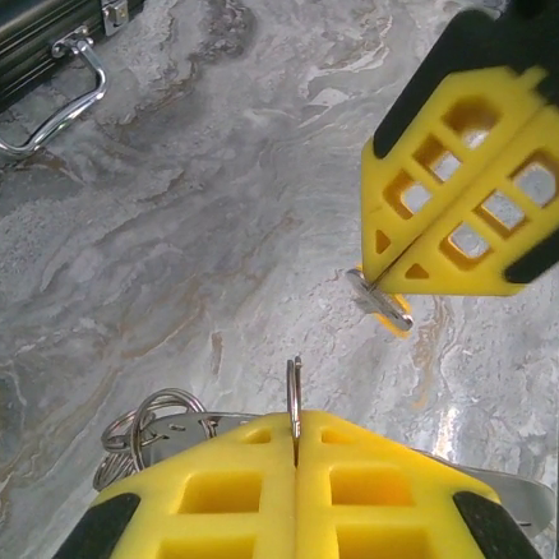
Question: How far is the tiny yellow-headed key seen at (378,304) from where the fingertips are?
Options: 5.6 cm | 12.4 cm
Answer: 5.6 cm

